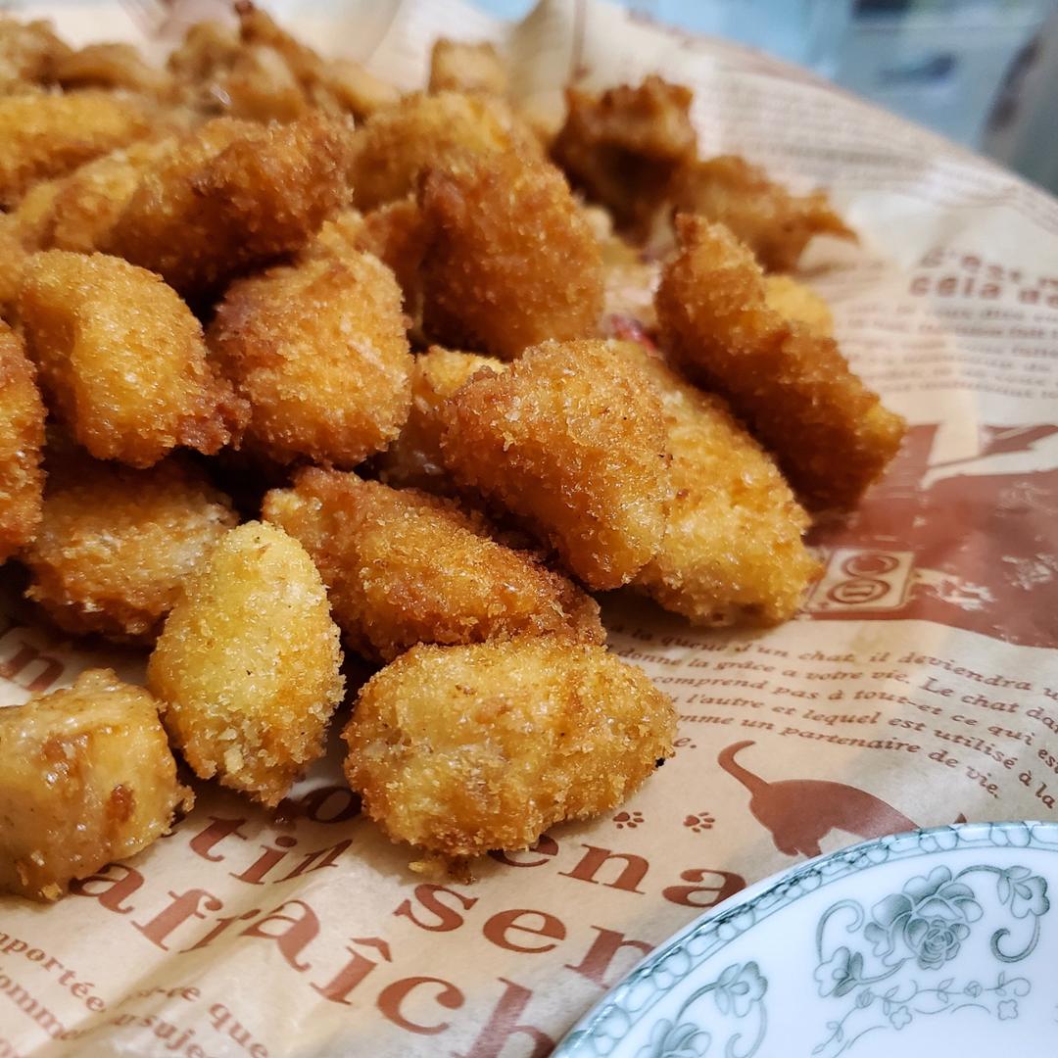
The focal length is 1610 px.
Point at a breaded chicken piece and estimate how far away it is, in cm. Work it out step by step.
Position in the image: (421, 569)
Opposite edges: (263, 509), (602, 639)
Size in pixels = √((602 − 263)² + (639 − 509)²) = 363 px
Actual size ≈ 4.7 cm
Distance = focal length × actual size ÷ size in pixels = 1610 × 4.7 ÷ 363 = 20.8 cm
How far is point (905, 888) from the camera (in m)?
0.182
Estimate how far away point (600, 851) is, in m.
0.195
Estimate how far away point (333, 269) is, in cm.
22.8
